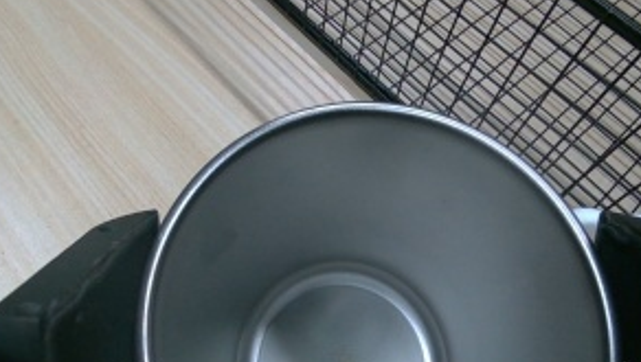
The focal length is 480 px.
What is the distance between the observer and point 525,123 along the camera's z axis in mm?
208

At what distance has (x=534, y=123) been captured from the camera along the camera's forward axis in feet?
0.742

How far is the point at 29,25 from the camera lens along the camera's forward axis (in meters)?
0.243

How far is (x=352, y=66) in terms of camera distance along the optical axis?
236 mm

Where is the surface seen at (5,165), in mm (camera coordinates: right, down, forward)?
(-135, -6, 207)

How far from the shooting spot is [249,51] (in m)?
0.242

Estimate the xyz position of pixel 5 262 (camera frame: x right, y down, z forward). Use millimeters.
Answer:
(-124, 32, 187)

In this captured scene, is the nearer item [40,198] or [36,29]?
[40,198]

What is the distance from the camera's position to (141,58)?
0.237 metres

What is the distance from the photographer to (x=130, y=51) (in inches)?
9.38

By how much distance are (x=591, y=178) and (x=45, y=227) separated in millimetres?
237

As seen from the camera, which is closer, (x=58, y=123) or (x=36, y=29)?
(x=58, y=123)

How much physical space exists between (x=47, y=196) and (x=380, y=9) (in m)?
0.184

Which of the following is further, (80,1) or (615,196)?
(80,1)

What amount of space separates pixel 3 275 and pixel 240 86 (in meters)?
0.127

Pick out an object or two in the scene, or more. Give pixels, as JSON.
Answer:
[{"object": "wire basket", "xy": [569, 58]}]

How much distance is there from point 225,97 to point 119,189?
64 millimetres

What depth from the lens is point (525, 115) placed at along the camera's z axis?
229 mm
